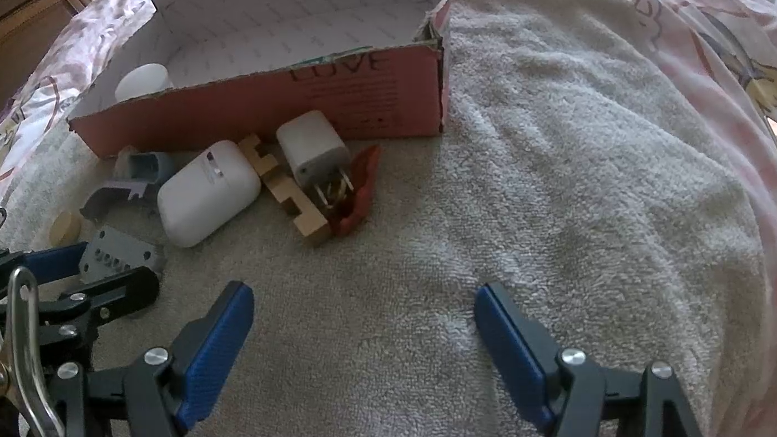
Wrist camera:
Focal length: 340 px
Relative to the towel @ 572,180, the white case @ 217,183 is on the left in the image.
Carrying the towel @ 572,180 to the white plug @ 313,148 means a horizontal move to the left in the frame.
